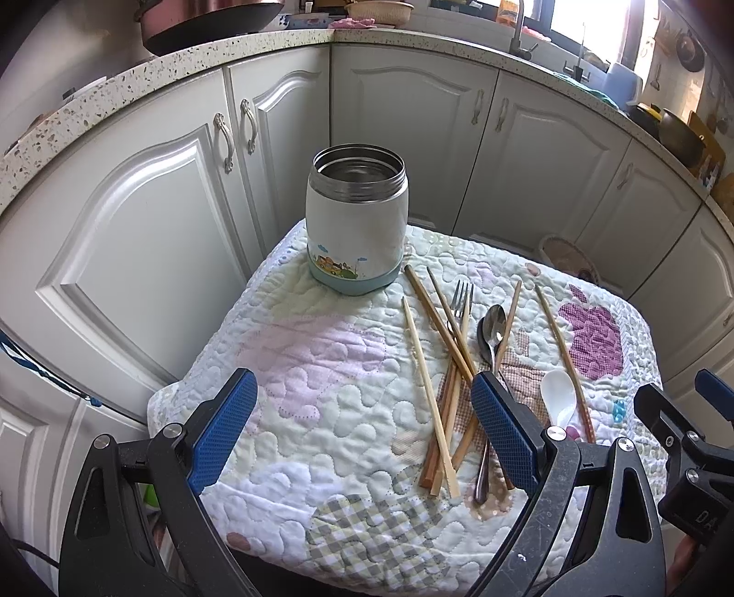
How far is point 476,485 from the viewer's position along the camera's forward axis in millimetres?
188

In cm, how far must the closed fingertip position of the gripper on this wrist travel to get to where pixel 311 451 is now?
12.1

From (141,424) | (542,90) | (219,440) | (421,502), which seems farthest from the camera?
(542,90)

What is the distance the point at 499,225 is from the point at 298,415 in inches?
36.14

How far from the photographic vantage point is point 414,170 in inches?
32.29

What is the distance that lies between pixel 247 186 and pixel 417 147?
1.730ft

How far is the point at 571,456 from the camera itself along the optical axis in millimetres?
56

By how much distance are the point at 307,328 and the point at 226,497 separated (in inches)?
6.96

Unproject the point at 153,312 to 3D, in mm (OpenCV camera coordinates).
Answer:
(-300, 17, 325)

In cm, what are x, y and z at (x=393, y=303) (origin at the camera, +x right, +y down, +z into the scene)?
(3.2, 0.3, 29.2)

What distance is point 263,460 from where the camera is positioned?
0.635 feet

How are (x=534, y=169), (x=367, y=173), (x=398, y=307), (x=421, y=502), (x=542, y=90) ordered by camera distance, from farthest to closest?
(x=534, y=169), (x=542, y=90), (x=398, y=307), (x=367, y=173), (x=421, y=502)

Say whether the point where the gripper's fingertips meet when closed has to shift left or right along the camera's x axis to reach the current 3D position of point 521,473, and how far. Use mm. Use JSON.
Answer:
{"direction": "right", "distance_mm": 49}

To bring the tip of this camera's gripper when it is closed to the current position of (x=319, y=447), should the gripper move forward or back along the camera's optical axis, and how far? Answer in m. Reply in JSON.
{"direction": "forward", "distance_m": 0.075}

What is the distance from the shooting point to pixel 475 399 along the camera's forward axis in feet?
0.355

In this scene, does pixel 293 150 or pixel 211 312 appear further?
pixel 293 150

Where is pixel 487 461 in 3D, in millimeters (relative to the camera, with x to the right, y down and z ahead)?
(108, 139, 199)

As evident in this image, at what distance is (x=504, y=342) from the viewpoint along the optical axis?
26.4 centimetres

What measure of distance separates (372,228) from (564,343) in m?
0.252

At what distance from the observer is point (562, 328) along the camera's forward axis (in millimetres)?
283

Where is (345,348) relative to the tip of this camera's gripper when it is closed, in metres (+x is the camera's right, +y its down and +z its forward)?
(-0.016, 0.010, 0.127)

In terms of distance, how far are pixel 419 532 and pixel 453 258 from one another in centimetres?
29.6

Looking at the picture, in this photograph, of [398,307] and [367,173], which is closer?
[367,173]

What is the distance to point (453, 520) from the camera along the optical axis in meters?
0.169

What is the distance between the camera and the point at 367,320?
27.9 centimetres

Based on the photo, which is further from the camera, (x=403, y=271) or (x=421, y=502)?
(x=403, y=271)

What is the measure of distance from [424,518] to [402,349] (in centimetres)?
15.6
